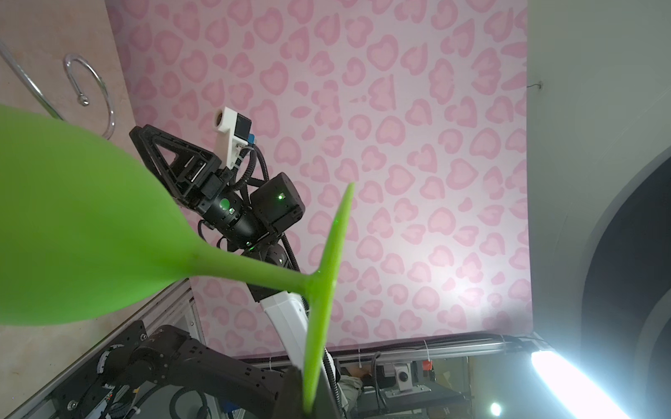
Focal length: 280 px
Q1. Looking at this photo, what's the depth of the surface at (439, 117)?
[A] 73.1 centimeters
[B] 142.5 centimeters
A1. [A] 73.1 centimeters

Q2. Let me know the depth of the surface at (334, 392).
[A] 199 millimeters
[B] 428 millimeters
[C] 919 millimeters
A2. [B] 428 millimeters

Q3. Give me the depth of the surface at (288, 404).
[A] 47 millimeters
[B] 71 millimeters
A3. [B] 71 millimeters

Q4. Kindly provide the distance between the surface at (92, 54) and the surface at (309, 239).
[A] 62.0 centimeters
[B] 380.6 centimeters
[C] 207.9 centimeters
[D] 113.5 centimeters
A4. [A] 62.0 centimeters

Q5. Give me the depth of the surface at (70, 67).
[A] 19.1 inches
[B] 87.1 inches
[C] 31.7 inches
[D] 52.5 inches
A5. [A] 19.1 inches

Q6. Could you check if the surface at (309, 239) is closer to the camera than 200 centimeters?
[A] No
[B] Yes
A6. [B] Yes

